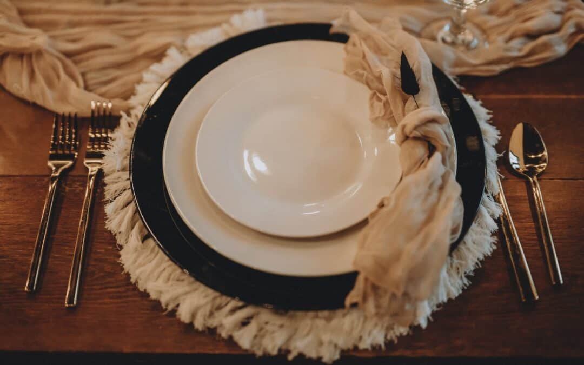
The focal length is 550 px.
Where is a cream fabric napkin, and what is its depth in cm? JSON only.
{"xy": [424, 180], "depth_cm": 46.0}
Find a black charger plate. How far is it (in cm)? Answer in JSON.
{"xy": [223, 265], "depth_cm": 46.7}
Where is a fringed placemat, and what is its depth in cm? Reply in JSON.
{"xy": [249, 317], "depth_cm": 47.7}
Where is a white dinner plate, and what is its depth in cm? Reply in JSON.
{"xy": [208, 212], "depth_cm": 49.3}
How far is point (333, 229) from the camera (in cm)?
46.4
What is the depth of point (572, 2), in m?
0.655
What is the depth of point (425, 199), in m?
0.460
